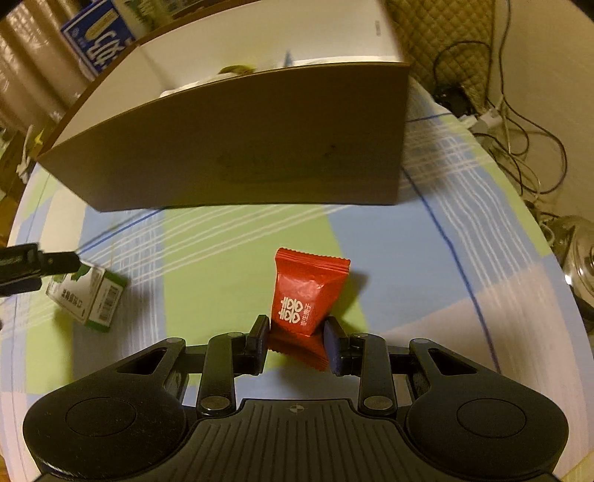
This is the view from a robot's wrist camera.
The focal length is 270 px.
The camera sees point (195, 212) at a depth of 24 cm.
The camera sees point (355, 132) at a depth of 14 cm.
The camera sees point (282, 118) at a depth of 14 cm.
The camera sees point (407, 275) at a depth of 18 cm.
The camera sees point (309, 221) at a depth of 21 cm.
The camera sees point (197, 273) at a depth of 22 cm.
